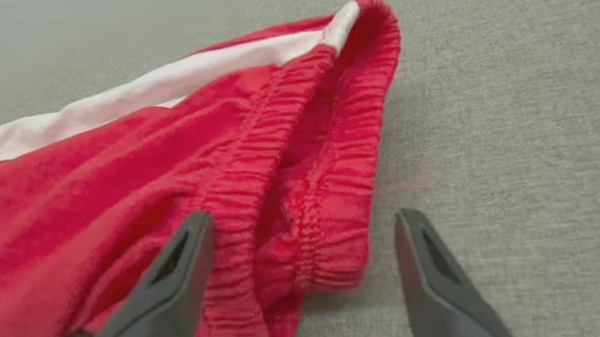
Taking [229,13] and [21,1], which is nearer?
[229,13]

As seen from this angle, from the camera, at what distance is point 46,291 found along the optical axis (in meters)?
0.139

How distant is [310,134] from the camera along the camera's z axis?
0.442 feet

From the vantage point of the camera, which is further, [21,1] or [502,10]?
[21,1]

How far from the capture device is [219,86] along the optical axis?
15.4 cm

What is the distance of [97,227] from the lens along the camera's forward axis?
0.470 ft

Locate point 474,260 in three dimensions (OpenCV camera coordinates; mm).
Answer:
(48, 26, 125)

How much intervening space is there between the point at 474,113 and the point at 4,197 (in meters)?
0.185

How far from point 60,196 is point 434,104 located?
0.141 meters

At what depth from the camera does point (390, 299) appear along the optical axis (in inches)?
4.95

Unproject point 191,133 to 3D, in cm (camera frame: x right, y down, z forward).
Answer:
(-3.7, -1.2, 14.8)

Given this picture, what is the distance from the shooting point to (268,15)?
0.903 feet

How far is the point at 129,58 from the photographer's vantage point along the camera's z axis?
1.007 ft

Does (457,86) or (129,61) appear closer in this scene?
(457,86)

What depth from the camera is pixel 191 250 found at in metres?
0.089

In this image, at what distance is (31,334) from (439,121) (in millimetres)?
152

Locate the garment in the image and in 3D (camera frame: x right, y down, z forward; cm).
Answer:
(80,212), at (-7.7, 1.6, 15.6)
